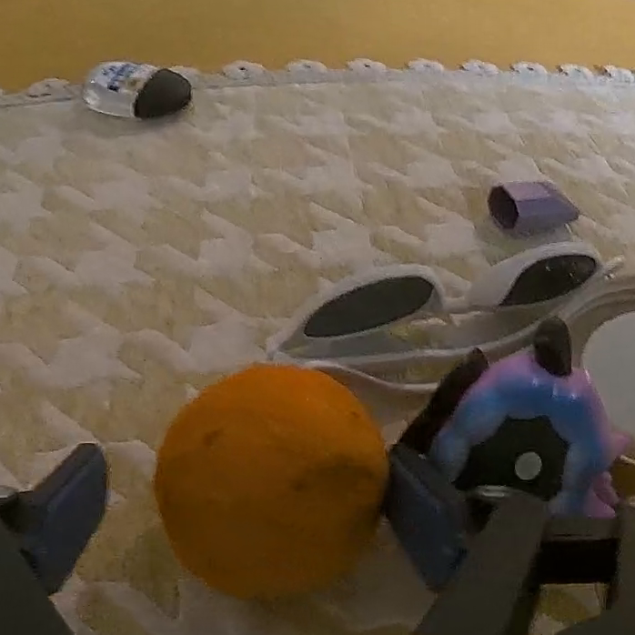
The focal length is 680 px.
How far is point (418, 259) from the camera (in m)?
0.25
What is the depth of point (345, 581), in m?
0.16
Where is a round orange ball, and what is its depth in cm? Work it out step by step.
Pixel: (274, 467)
Endpoints: (164, 526), (381, 439)
Span in pixels = √((381 - 164)² + (526 - 439)²) = 234 px
Actual span ≈ 4.9 cm
Distance = focal length × actual span / span in pixels = 680 × 4.9 / 234 = 14.2 cm
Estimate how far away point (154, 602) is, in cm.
15.7
